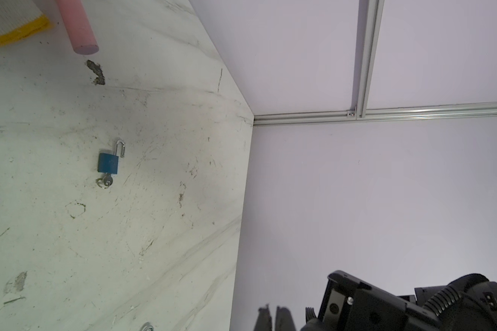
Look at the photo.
Suppose the image were accidentally flipped left-to-right. On which side of centre would the pink handle then be, right or left? -> right
Would nudging the pink handle a little to the right in the camera's view make the gap between the pink handle and the gripper smaller or larger? -> smaller
Suppose a robot drags the blue padlock a little to the right. Relative to the image, is that away from the centre or toward the centre? -> toward the centre
If a plan requires the blue padlock to be left of the gripper in the camera view, is that requirement met? -> yes
